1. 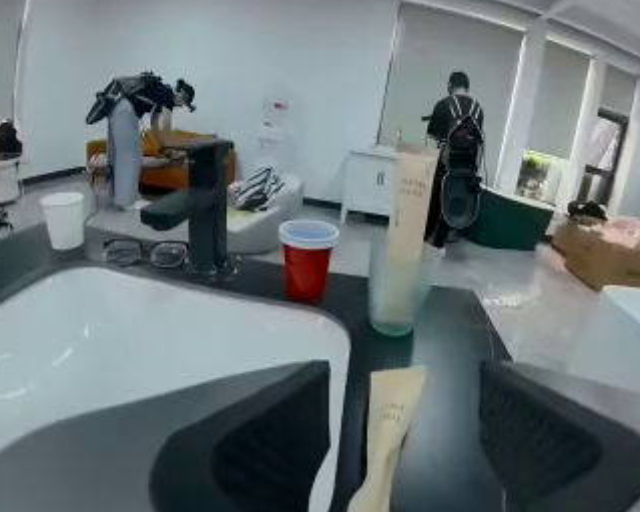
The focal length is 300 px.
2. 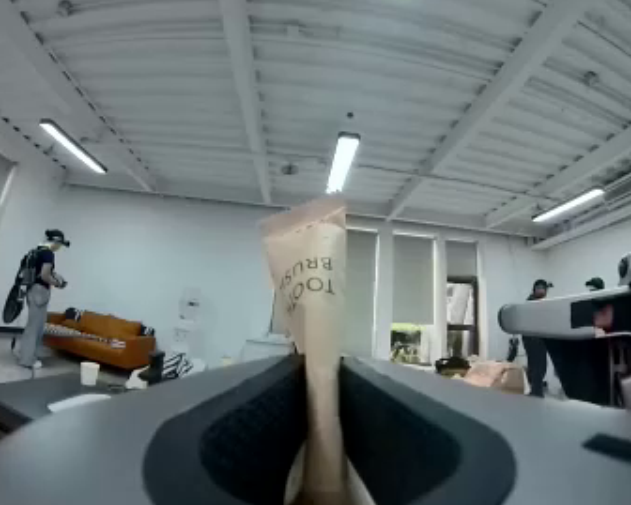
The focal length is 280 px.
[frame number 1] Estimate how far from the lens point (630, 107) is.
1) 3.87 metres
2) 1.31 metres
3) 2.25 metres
3)
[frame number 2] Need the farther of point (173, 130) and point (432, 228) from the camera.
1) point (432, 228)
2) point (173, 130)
1)
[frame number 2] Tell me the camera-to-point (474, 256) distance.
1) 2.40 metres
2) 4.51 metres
2)
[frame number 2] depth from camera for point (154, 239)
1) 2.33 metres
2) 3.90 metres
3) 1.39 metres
2)
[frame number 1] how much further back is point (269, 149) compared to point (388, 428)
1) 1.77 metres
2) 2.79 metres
2)
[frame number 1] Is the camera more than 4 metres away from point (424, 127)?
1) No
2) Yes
1)
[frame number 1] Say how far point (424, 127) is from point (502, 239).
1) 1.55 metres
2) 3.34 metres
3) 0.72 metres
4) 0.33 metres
1)
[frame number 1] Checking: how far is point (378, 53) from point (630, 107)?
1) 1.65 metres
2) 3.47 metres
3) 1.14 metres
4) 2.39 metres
2)
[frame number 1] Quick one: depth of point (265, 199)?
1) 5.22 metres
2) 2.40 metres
2)
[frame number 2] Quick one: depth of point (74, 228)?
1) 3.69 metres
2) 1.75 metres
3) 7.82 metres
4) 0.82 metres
1)
